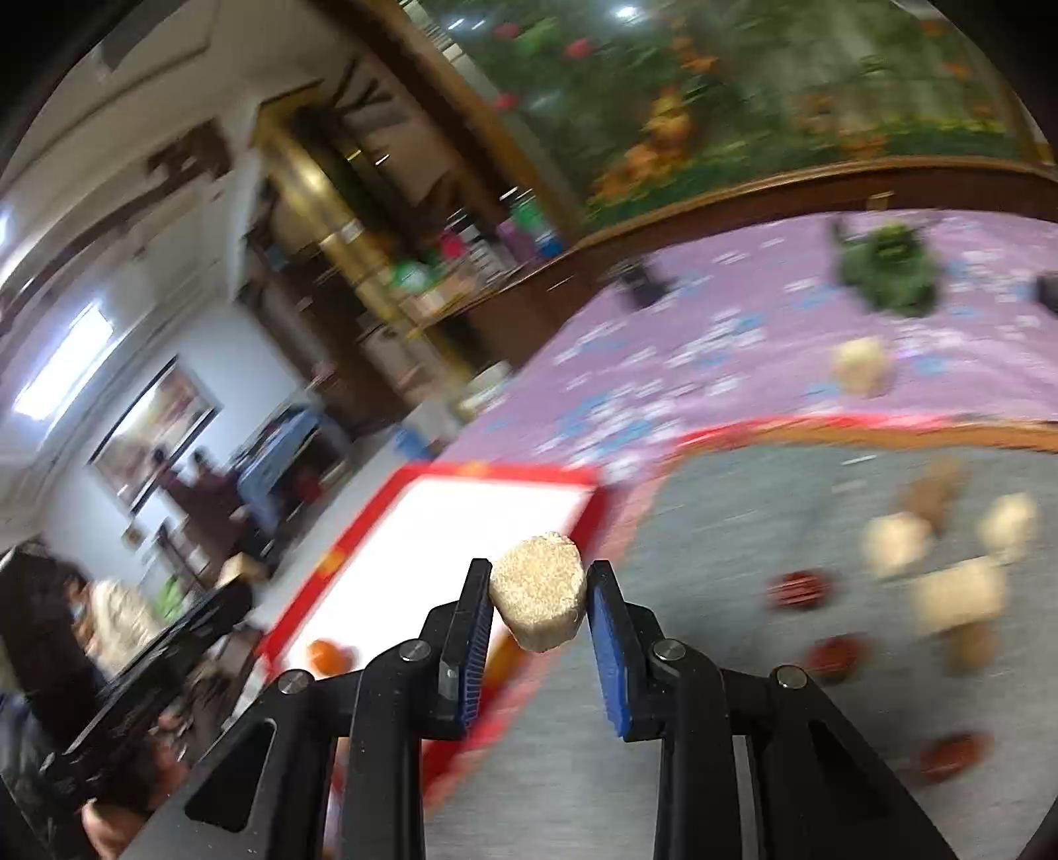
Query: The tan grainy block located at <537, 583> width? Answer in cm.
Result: It's about 2.6cm across.
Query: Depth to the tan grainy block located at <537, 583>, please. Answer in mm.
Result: The depth is 108mm.
